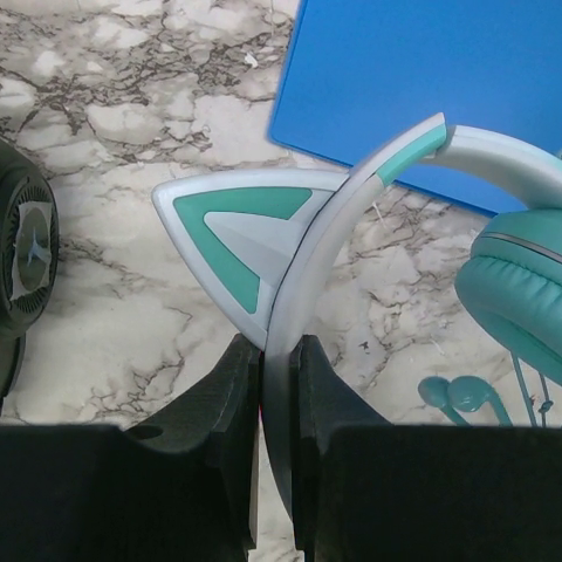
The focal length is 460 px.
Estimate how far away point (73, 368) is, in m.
0.264
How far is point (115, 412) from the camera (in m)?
0.273
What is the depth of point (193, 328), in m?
0.281
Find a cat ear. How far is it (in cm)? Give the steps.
Position in the image: (235, 223)
Opposite edges: (154, 188), (293, 256)
Apparent size = √((293 − 154)² + (256 − 188)²) = 155 px
Actual size ≈ 4.1 cm
Distance from the camera = focal length × actual size ÷ apparent size = 460 × 4.1 ÷ 155 = 12.2 cm
